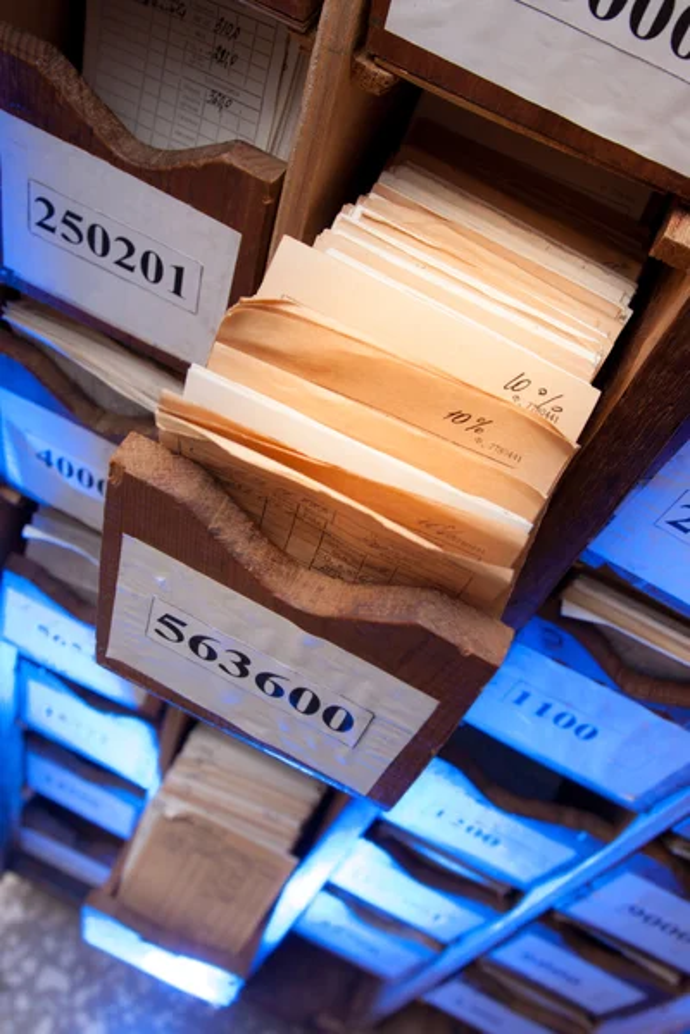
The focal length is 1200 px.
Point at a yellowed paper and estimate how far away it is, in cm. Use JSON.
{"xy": [328, 521], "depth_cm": 43.9}
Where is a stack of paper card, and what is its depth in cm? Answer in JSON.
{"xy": [411, 383], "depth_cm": 44.3}
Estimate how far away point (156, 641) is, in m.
0.519
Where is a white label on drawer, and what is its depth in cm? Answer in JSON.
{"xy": [252, 667], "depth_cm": 50.2}
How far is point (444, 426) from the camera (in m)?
0.453
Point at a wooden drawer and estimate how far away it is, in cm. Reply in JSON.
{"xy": [278, 635], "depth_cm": 47.3}
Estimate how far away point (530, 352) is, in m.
0.458
